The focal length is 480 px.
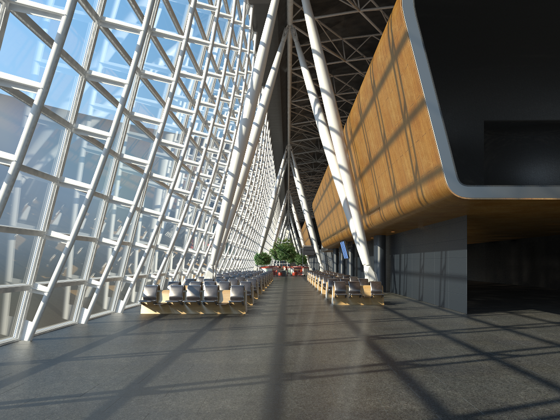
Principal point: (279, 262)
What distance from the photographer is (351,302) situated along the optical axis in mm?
18050

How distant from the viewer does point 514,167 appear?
1911cm

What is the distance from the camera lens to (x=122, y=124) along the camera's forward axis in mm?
12320

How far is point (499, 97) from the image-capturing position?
16.9 metres

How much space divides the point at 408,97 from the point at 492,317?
21.8 feet

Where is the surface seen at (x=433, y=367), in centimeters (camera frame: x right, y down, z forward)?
(231, 159, 725)

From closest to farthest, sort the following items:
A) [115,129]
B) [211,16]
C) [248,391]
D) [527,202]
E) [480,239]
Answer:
[248,391] → [115,129] → [527,202] → [211,16] → [480,239]

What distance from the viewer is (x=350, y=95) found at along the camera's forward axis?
46010 mm

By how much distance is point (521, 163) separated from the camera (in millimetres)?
19108

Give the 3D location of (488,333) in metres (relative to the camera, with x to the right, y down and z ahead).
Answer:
(4.66, 1.59, 10.78)

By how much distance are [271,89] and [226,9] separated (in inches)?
248

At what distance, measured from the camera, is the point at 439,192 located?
11.8 m

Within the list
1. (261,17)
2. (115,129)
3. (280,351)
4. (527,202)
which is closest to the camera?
(280,351)

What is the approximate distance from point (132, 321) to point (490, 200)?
9.55 metres

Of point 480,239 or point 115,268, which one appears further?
point 480,239

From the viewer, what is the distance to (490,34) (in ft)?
46.7

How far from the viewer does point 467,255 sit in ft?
141

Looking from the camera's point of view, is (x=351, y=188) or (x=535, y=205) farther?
(x=351, y=188)

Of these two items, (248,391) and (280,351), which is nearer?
(248,391)

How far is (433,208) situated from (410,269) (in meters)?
8.67

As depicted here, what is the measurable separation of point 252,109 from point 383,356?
51.3 feet

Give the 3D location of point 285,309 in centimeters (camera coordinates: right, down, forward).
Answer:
(18, 159, 1631)

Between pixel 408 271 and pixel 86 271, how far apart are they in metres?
14.4
